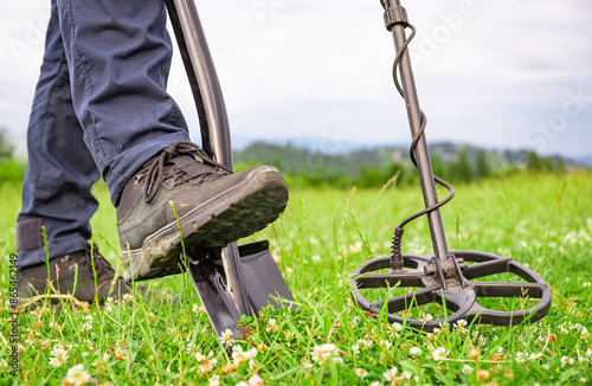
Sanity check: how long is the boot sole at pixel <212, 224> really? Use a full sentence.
The actual length of the boot sole at pixel <212, 224> is close to 0.267 m.
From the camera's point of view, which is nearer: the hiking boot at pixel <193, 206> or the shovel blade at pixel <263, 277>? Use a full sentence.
Measured from the camera, the closer of the hiking boot at pixel <193, 206> and the shovel blade at pixel <263, 277> is the hiking boot.
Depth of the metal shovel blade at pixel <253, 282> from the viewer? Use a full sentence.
Along the camera's viewing axis, the metal shovel blade at pixel <253, 282> is 1.092 m out.
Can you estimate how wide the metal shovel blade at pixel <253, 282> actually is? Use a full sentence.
To fit around the metal shovel blade at pixel <253, 282>, the fingers should spread 0.158 m.
